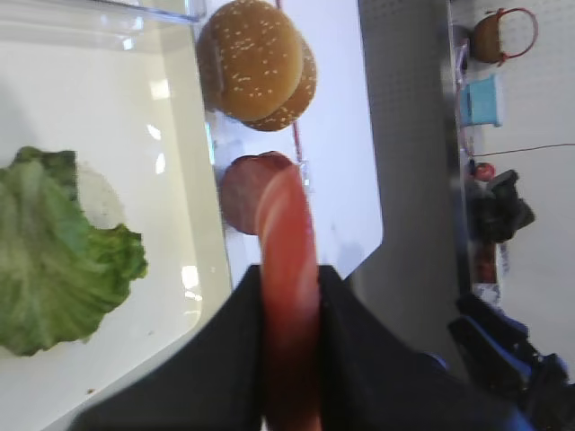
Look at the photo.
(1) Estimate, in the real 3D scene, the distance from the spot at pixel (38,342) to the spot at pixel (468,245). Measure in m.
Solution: about 1.37 metres
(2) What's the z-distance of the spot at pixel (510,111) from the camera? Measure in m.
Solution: about 1.74 metres
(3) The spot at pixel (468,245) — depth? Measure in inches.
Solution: about 55 inches
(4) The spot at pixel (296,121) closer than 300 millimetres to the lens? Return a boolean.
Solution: false
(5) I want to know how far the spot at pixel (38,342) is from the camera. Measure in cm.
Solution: about 22 centimetres
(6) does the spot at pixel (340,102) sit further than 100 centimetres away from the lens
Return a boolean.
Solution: false
